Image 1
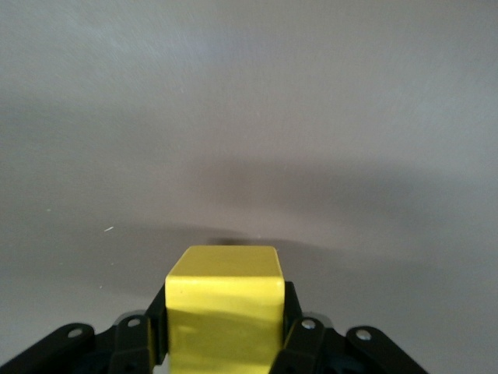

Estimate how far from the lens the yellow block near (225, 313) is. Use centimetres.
Close to 13.1 cm.
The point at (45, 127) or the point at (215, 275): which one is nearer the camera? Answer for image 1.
The point at (215, 275) is nearer.
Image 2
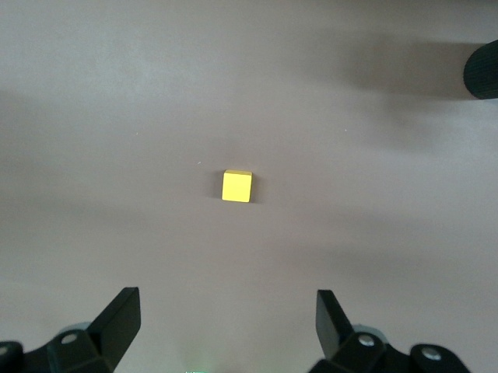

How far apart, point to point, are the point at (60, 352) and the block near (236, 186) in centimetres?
Approximately 44.8 cm.
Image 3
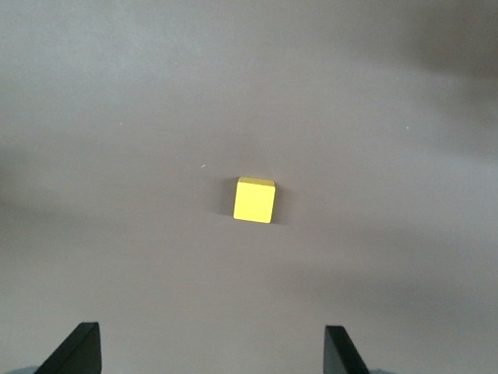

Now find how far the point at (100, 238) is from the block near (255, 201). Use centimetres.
~25.1 cm
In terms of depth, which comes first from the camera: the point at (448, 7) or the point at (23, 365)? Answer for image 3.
I'd say the point at (448, 7).
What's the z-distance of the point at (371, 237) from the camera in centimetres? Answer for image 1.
That's 19.5 cm.
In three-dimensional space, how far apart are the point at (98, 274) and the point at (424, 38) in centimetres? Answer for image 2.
I get 78.2 cm.
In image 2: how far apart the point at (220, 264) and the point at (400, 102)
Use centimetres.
Roughly 47.0 cm.
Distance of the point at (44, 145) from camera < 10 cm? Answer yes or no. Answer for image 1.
no
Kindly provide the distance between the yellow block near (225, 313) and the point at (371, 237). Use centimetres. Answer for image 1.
Roughly 11.2 cm.
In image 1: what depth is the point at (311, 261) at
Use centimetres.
Approximately 20.0 cm.
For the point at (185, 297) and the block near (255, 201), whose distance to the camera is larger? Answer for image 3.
The more distant is the point at (185, 297).
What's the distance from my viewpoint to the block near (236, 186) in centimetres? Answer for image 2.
Depth: 54.2 cm.
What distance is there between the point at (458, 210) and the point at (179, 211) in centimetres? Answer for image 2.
Close to 55.2 cm.
